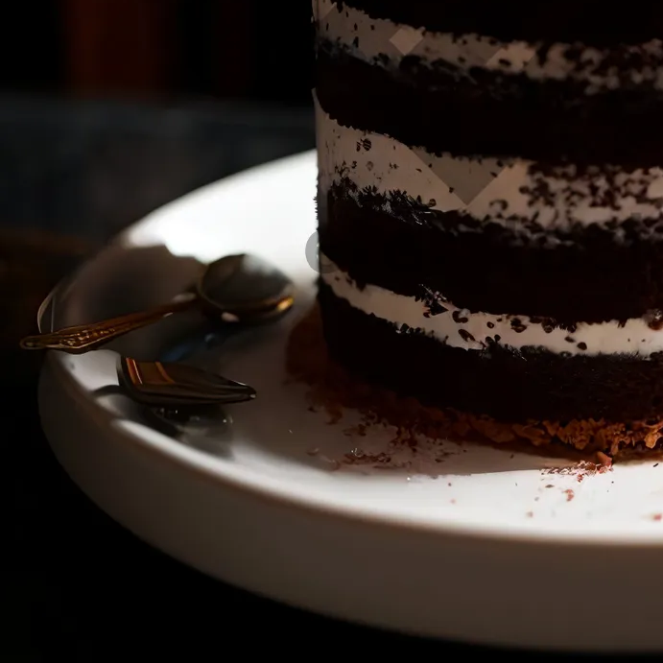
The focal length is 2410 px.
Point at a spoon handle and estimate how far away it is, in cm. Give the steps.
Position in the image: (104, 329)
Endpoints: (22, 345), (196, 301)
Size in pixels = sqrt((196 - 22)^2 + (345 - 301)^2) = 179 px
Actual size: about 4.6 cm
Depth = focal length * actual size / size in pixels = 2410 * 4.6 / 179 = 61.9 cm
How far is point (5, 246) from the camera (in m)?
0.78
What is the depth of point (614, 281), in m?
0.61
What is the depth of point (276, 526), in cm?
54.2
